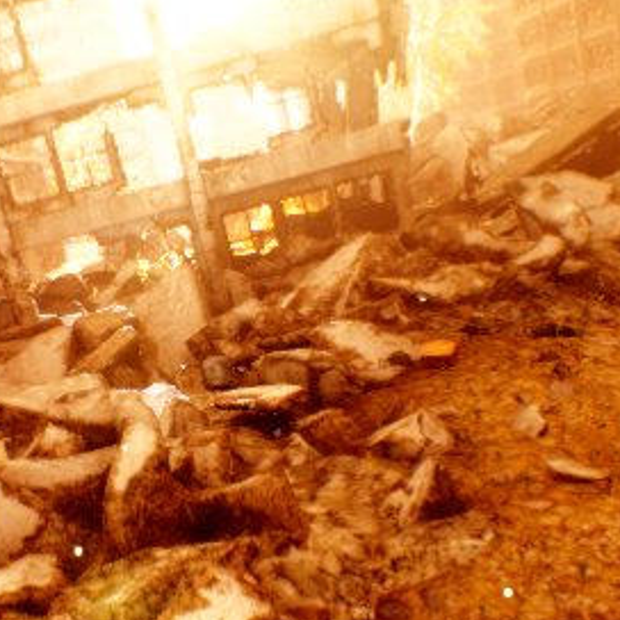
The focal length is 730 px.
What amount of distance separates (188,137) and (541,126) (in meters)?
25.6

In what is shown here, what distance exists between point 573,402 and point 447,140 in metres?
24.1

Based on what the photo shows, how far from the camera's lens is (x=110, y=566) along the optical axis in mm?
6187

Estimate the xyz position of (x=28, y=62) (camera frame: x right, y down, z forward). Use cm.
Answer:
(-683, -598, 1686)

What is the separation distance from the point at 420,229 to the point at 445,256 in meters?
0.81

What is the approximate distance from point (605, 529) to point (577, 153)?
1387 cm

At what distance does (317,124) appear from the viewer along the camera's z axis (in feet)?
59.7

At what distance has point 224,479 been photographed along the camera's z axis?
312 inches

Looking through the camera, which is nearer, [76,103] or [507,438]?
[507,438]

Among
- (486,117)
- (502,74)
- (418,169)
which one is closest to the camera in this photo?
(418,169)

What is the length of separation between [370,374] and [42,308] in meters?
12.7

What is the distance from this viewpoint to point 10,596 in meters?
5.42

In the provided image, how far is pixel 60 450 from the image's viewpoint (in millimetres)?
7561

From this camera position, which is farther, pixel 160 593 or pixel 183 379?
pixel 183 379

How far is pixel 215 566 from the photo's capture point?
5.90 metres

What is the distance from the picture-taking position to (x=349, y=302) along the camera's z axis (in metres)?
12.0

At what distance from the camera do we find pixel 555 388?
906cm

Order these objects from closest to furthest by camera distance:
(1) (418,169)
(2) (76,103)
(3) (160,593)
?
1. (3) (160,593)
2. (2) (76,103)
3. (1) (418,169)

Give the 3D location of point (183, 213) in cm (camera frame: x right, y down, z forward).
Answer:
(-324, -239, 1804)

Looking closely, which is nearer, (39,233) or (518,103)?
(39,233)

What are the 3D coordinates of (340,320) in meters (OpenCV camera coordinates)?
(0.37, 0.18, 11.62)

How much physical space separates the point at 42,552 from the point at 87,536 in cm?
54

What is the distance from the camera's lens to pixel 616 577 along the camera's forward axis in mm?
5840
